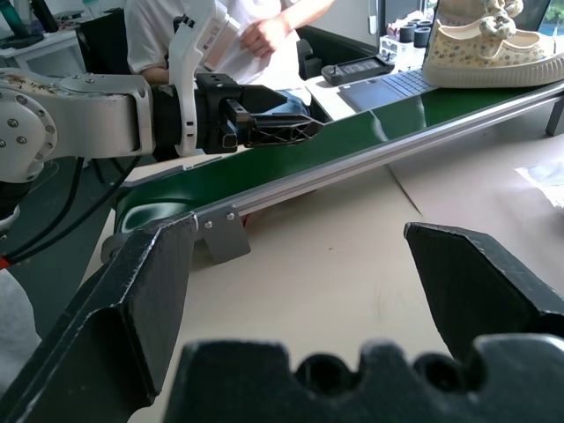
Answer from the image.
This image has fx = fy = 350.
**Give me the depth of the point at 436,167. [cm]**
39.6 cm

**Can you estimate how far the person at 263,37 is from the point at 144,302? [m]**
0.876 m

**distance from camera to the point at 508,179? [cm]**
36.6 cm

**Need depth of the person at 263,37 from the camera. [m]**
0.826 m

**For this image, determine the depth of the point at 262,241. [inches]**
14.1 in

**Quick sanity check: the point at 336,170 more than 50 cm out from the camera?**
no

